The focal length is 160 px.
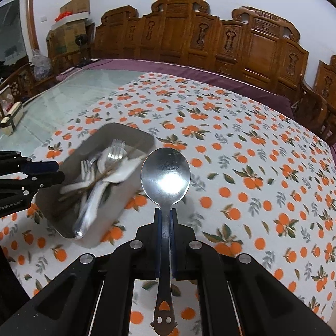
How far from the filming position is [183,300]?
0.508 feet

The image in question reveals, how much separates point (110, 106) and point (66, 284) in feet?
1.547

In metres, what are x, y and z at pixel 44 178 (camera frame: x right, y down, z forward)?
(-0.152, 0.010, 0.152)

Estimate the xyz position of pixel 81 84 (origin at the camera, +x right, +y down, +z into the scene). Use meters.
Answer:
(-0.404, -0.399, 0.600)

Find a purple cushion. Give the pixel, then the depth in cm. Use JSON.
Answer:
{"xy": [243, 85], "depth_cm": 87.3}

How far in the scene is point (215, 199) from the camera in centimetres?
25.2

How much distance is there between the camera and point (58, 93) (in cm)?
57.5

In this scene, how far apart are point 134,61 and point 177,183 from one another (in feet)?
4.796

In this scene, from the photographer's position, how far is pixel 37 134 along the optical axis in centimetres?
37.8

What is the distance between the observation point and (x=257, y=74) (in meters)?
0.868

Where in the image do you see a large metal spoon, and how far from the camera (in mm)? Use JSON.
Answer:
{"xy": [165, 176], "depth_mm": 138}

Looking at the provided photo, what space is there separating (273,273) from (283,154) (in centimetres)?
28.9

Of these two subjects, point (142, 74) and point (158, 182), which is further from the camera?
point (142, 74)

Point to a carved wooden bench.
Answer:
[218, 39]

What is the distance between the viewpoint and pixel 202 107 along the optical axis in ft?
1.406

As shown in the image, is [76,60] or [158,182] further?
[76,60]

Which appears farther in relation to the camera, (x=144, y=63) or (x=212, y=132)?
(x=144, y=63)

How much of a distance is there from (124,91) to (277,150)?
1.683 feet

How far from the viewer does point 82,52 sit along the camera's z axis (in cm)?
127.3

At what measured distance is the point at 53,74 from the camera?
3.994 feet
